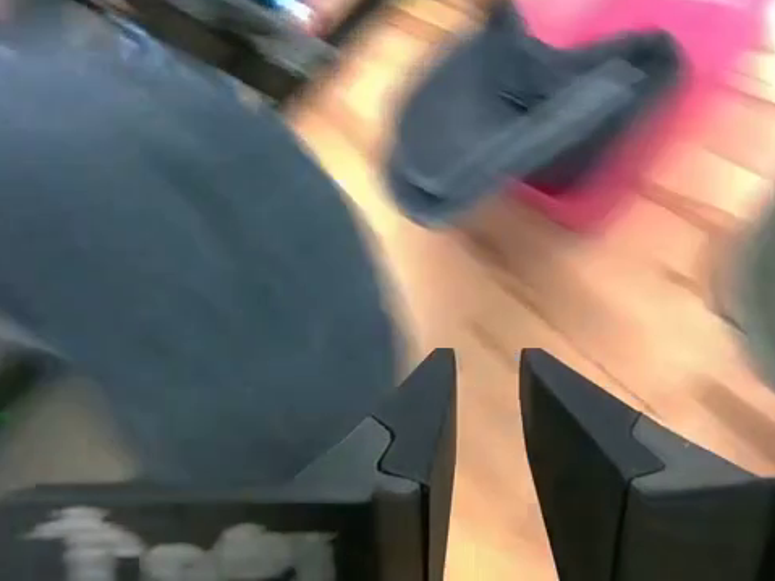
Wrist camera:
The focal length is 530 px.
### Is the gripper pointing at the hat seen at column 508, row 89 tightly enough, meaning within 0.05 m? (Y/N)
N.

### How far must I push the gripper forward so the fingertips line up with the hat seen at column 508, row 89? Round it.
Only counting the approach direction, the hat seen at column 508, row 89 is forward of the fingertip plane by 15 in.

